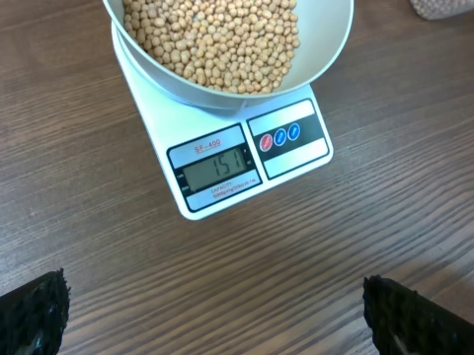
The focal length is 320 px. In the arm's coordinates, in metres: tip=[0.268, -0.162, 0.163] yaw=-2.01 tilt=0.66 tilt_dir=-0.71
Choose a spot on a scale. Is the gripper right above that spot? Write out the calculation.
Scale: pixel (230, 154)
Spot straight below the gripper: (178, 256)
Error right in the picture ≈ 0.038 m
Error up in the picture ≈ 0.083 m
Picture right, in the arm's axes = (cos(yaw), sin(yaw)) = (cos(-2.01), sin(-2.01)) = (-0.425, -0.905)
Picture up, in the arm's axes = (-sin(yaw), cos(yaw)) = (0.905, -0.425)
Move = error right * picture right + error up * picture up = 0.038 * (-0.425, -0.905) + 0.083 * (0.905, -0.425) = (0.059, -0.070) m
Target = tip + move = (0.268, -0.162) + (0.059, -0.070) = (0.327, -0.232) m
Distance to move = sqrt(0.059^2 + (-0.070)^2) = 0.092 m
Lined up (within 0.02 m)? 0.092 >= 0.02, so no
